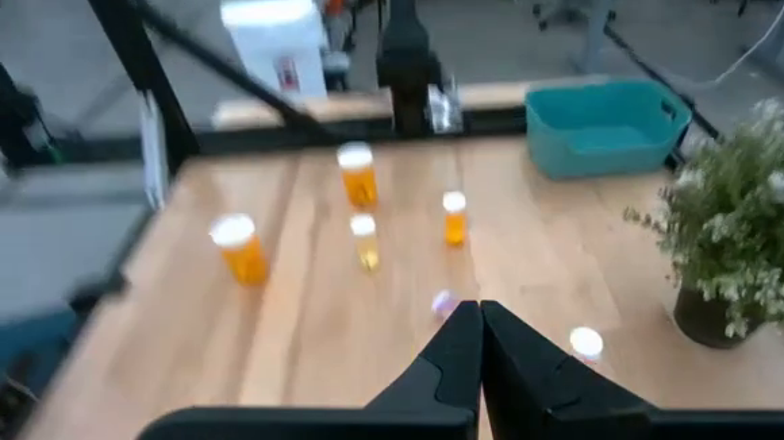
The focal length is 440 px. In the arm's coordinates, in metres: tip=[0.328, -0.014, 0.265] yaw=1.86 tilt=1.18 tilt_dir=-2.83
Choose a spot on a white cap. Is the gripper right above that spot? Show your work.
White cap: pixel (233, 228)
Spot straight below the gripper: below the picture
Gap right in the picture ~ -0.239 m
Gap up in the picture ~ 0.285 m
Picture right, in the arm's axes = (cos(yaw), sin(yaw)) = (cos(1.86), sin(1.86)) = (-0.285, 0.958)
Picture up, in the arm's axes = (-sin(yaw), cos(yaw)) = (-0.958, -0.285)
Move = gap right * picture right + gap up * picture up = -0.239 * (-0.285, 0.958) + 0.285 * (-0.958, -0.285) = (-0.205, -0.310) m
New position = tip + move = (0.328, -0.014) + (-0.205, -0.310) = (0.123, -0.324) m
Distance to move = sqrt((-0.205)**2 + (-0.310)**2) = 0.372 m
Lined up (within 0.02 m)? 0.372 >= 0.02, so no
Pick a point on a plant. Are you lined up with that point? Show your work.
Plant: pixel (758, 226)
Spot straight below the gripper: below the picture
Gap right in the picture ~ 0.209 m
Gap up in the picture ~ 0.163 m
Picture right, in the arm's axes = (cos(yaw), sin(yaw)) = (cos(1.86), sin(1.86)) = (-0.285, 0.958)
Picture up, in the arm's axes = (-sin(yaw), cos(yaw)) = (-0.958, -0.285)
Move = gap right * picture right + gap up * picture up = 0.209 * (-0.285, 0.958) + 0.163 * (-0.958, -0.285) = (-0.216, 0.154) m
New position = tip + move = (0.328, -0.014) + (-0.216, 0.154) = (0.112, 0.140) m
Distance to move = sqrt((-0.216)**2 + 0.154**2) = 0.265 m
Lined up (within 0.02 m)? 0.265 >= 0.02, so no
